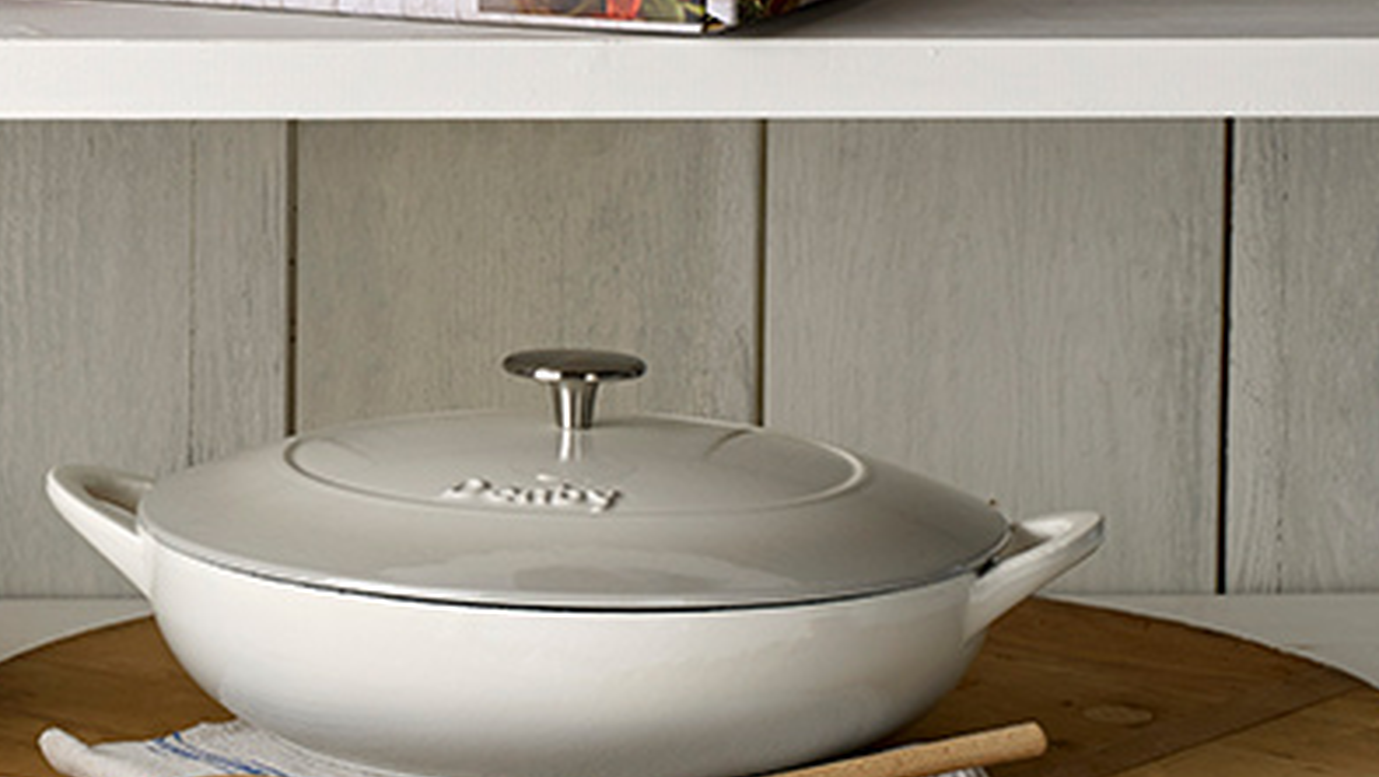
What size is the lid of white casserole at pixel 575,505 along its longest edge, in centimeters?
~30 cm

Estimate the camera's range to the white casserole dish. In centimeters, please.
~192 cm

